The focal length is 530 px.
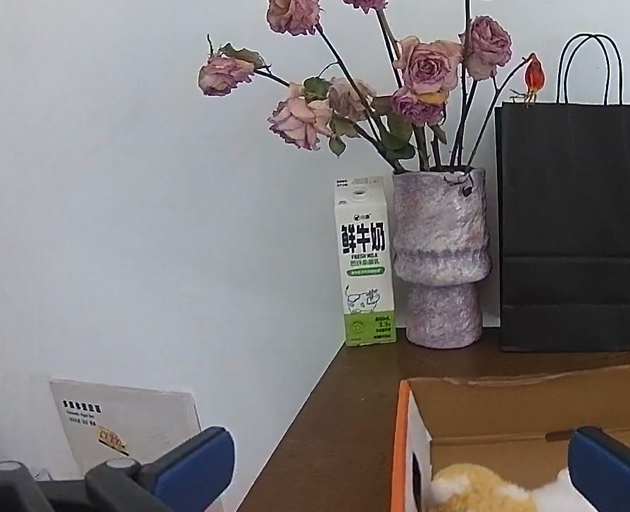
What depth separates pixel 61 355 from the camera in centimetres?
110.5

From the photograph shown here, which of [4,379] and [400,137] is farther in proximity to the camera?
[4,379]

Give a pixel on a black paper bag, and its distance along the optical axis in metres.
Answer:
(593, 224), 0.608 metres

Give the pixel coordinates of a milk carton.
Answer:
(366, 260)

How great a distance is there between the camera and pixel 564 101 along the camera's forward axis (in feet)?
2.18

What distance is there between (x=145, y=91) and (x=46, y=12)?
0.35m

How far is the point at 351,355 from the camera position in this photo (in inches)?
28.39

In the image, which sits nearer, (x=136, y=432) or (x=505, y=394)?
(x=505, y=394)

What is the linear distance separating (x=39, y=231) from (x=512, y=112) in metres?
0.96

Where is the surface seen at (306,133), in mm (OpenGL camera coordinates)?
(-12, 138, -584)

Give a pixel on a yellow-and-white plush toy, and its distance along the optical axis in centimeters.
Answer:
(497, 510), 28.6 centimeters

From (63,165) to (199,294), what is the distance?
405 mm

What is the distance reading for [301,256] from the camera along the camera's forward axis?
2.836 feet

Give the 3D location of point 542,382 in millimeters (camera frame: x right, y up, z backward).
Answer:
(207, -115, -441)

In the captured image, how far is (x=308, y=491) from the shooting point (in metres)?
0.43

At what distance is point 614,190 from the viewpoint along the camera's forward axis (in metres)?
0.59

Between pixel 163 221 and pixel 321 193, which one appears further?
pixel 163 221

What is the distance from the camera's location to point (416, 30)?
0.73m

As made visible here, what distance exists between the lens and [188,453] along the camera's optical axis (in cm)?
11.6

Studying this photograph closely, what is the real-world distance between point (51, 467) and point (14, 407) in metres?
0.19
